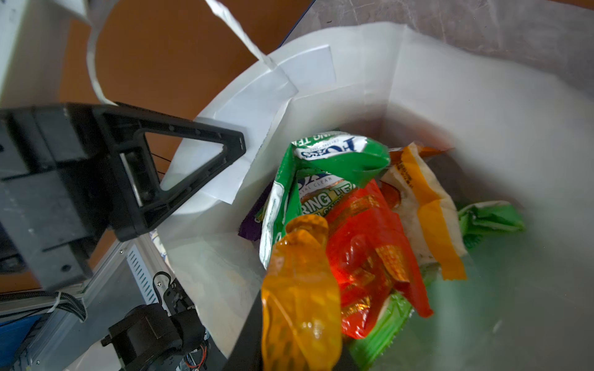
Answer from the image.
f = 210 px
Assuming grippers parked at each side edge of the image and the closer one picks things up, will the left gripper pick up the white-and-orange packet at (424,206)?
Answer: no
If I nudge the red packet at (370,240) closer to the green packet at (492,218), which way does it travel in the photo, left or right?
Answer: right
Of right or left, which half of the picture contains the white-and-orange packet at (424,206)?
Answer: right
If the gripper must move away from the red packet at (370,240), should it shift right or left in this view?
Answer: left
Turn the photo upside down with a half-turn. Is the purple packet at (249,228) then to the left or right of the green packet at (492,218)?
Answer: right
